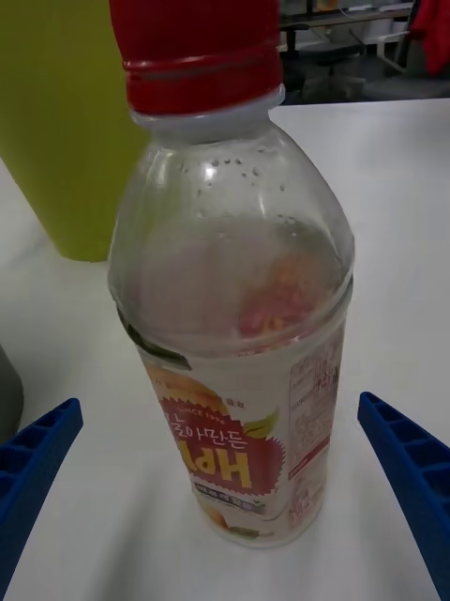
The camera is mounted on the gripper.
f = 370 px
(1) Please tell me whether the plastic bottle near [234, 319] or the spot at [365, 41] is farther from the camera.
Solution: The spot at [365, 41]
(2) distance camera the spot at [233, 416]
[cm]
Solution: 10.3 cm
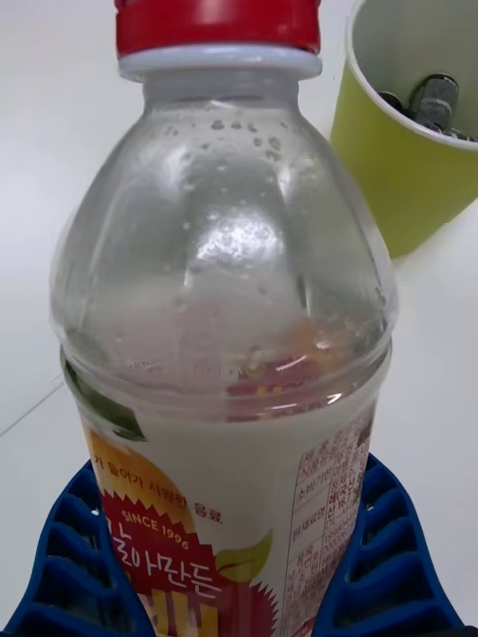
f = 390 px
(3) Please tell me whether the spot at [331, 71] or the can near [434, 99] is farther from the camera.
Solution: The spot at [331, 71]
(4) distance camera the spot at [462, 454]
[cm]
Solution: 43.6 cm
